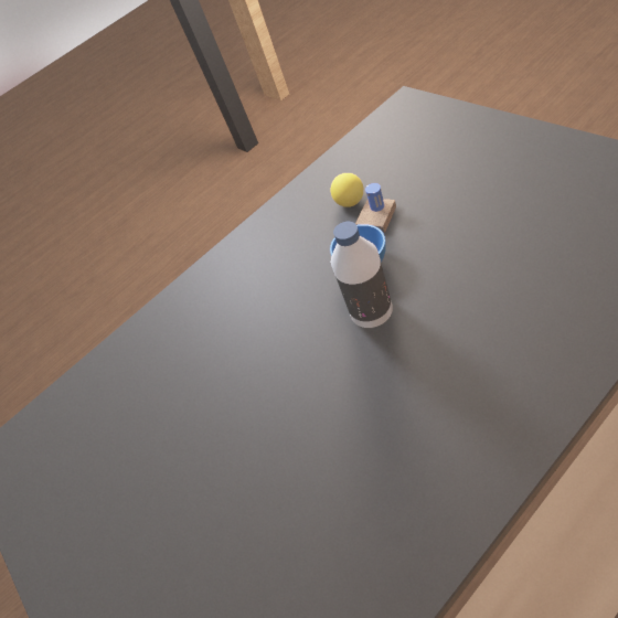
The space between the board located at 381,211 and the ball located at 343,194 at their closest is 1.0 centimeters.
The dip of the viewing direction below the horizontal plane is 49 degrees.
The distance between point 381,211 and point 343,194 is 6.9 centimeters.
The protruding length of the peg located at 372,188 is 3.9 centimeters.
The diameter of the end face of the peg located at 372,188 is 2.4 centimeters.
